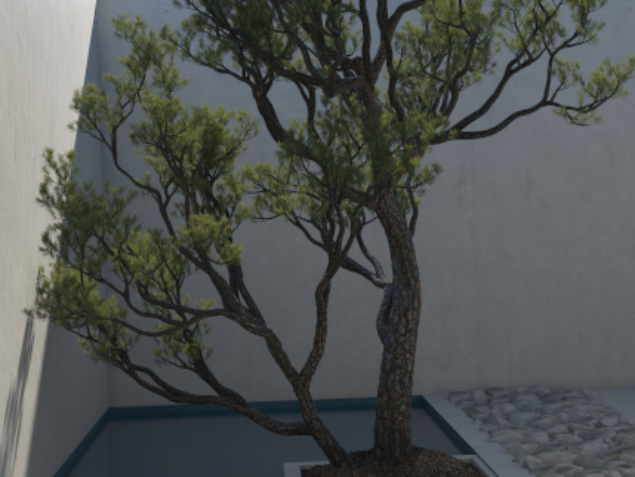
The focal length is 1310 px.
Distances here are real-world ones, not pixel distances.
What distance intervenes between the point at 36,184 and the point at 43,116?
1.47 ft

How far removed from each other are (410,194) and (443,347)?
9.54 ft

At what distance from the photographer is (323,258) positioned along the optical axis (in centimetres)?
904

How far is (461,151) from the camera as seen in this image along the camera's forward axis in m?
9.07

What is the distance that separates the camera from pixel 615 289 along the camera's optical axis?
30.0 ft

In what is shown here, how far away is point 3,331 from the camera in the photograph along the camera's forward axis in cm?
541

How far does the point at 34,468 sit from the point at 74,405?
1.34 m

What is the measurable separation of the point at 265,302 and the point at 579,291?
2.20 meters

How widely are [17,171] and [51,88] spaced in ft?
3.74

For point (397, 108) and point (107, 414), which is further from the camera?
point (107, 414)

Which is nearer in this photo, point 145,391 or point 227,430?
point 227,430

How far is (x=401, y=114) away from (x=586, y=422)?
2.62m

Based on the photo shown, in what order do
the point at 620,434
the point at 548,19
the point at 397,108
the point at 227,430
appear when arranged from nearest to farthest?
the point at 548,19 → the point at 397,108 → the point at 620,434 → the point at 227,430

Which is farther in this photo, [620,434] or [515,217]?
[515,217]

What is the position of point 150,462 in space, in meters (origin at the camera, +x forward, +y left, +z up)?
(7.09, 0.90, -1.21)

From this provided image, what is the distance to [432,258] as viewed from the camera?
9.07 m

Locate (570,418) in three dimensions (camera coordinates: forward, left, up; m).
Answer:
(7.75, -1.52, -1.08)

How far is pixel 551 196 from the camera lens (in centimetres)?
910

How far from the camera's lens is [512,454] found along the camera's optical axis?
669 cm

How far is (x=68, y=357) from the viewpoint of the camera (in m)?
7.19

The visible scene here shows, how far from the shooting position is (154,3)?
8.97m

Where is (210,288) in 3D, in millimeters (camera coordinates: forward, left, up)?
(9004, 724, -340)

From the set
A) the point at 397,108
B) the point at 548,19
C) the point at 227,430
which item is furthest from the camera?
the point at 227,430
